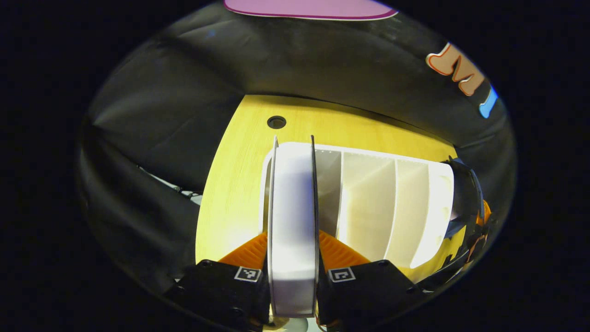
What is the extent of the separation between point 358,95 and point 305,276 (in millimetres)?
449

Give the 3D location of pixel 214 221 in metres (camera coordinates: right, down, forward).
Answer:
(-0.193, 0.141, 0.293)

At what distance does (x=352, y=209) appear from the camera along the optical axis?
0.29 m

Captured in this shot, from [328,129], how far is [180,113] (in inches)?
18.42

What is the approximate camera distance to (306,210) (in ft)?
0.38

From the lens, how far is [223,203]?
1.024 feet

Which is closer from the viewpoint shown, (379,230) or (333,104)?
(379,230)

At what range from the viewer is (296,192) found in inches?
4.92

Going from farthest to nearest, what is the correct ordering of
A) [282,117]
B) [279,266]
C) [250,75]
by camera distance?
1. [282,117]
2. [250,75]
3. [279,266]

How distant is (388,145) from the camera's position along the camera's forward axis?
42.3cm

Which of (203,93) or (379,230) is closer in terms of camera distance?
(379,230)

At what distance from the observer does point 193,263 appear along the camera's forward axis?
0.43 meters

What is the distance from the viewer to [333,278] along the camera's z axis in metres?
0.06

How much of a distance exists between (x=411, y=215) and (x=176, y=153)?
0.71 meters

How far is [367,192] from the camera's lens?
24.4 cm

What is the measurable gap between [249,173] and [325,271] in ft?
1.02

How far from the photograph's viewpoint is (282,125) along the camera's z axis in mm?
412

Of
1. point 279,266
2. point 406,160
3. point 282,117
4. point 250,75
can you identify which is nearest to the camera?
point 279,266

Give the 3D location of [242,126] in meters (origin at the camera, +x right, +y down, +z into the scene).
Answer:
(-0.155, -0.143, 0.398)

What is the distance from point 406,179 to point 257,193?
1.064ft

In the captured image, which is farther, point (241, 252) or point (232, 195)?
point (232, 195)

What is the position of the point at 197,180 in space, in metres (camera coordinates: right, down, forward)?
(-0.449, 0.058, 0.573)

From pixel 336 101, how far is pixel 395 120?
292 mm
